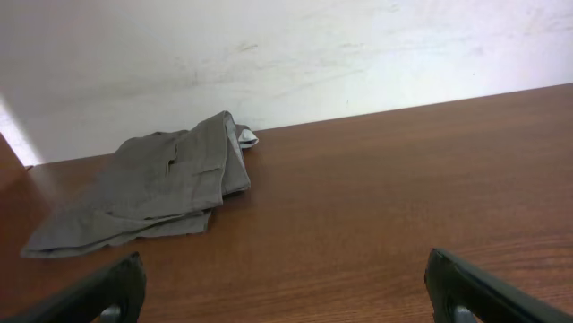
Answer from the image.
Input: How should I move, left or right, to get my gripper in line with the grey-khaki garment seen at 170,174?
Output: left
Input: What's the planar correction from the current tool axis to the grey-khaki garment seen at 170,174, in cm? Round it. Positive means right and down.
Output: (-17, 14)
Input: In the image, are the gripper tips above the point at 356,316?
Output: yes
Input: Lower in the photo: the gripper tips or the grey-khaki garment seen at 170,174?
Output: the gripper tips
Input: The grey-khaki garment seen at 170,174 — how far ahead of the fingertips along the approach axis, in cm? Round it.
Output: 31
